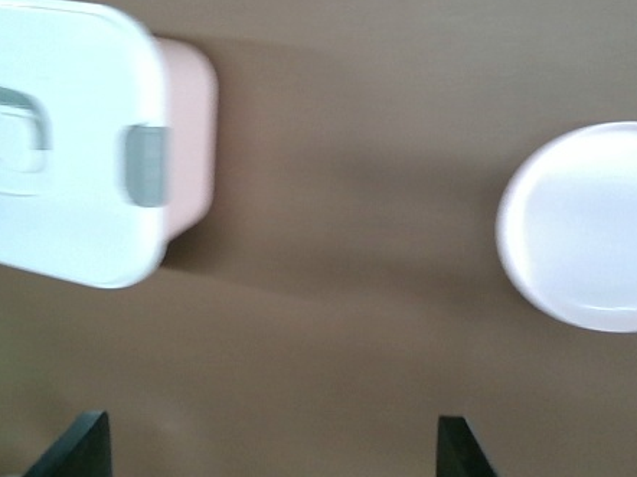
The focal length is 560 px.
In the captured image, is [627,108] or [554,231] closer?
[627,108]

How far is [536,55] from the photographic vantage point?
46.9 centimetres

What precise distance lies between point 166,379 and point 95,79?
404 mm

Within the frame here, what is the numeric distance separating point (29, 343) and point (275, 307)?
0.385 m

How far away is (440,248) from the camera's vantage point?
21.42 inches

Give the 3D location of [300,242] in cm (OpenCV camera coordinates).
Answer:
(-1.9, 0.4, 59.0)

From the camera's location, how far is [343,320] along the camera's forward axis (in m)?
0.600

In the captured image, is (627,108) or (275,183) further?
(275,183)

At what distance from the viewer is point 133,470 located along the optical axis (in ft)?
2.519

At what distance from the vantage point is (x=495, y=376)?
22.13 inches

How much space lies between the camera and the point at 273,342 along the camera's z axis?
0.636m

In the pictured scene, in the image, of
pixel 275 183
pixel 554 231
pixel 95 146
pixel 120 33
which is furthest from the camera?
pixel 275 183

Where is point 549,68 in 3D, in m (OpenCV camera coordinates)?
(0.196, -0.145, 0.469)

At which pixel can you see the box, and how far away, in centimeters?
(10, 137), 48.0 centimeters

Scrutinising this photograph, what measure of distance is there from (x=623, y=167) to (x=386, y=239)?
21.9 cm

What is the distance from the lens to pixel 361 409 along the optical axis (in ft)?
2.047

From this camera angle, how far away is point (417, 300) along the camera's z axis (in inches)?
22.30

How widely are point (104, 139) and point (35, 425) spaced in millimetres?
559
